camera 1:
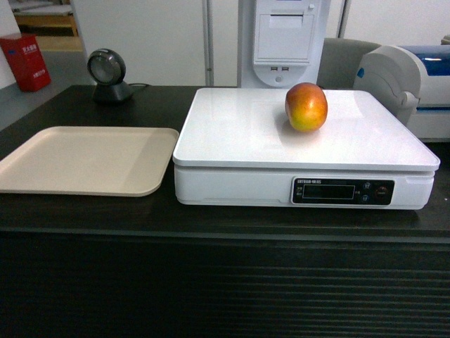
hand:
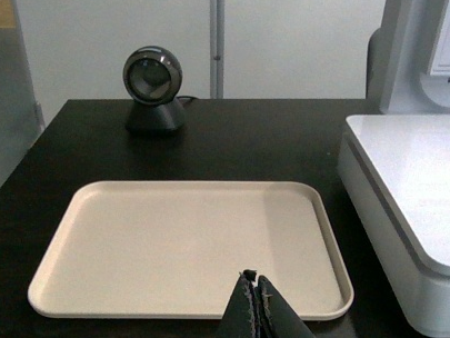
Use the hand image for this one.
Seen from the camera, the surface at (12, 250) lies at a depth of 471mm.
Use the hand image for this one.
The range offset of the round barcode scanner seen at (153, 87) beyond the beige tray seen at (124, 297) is 280mm.
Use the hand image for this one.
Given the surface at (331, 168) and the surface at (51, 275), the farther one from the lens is the surface at (331, 168).
